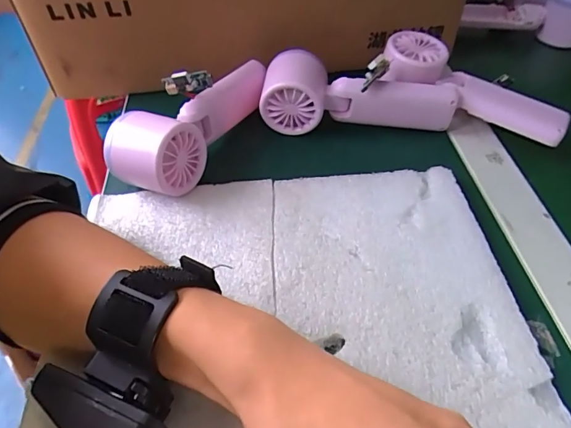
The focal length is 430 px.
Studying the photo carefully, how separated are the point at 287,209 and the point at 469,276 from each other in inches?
5.10

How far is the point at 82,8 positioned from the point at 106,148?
13.8 centimetres

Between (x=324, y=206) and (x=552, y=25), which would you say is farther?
(x=552, y=25)

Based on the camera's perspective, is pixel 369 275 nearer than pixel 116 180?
Yes

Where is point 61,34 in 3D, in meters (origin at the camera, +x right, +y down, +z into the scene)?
(-0.198, -0.159, 0.380)

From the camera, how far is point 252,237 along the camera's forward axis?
296mm

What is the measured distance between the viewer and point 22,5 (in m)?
0.364

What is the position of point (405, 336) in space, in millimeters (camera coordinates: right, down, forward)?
(70, 71, 250)

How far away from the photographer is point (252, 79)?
0.382m

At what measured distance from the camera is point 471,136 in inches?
15.09

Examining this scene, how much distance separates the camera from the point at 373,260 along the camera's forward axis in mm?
284

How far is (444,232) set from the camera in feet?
0.977

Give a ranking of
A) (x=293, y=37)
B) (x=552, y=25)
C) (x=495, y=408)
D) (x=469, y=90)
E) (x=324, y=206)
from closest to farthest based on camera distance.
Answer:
(x=495, y=408) → (x=324, y=206) → (x=469, y=90) → (x=293, y=37) → (x=552, y=25)

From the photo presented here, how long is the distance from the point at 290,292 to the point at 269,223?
58 millimetres

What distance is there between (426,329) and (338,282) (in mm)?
59

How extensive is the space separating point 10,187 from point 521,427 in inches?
11.92

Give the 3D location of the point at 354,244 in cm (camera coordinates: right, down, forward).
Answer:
(4.7, 2.1, 29.2)

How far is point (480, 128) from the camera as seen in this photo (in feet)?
1.255

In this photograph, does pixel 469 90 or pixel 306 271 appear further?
pixel 469 90

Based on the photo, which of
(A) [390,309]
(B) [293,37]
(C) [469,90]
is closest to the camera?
(A) [390,309]

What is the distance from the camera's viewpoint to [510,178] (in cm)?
35.5

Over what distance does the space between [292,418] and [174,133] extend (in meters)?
0.208

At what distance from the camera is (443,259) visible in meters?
0.283
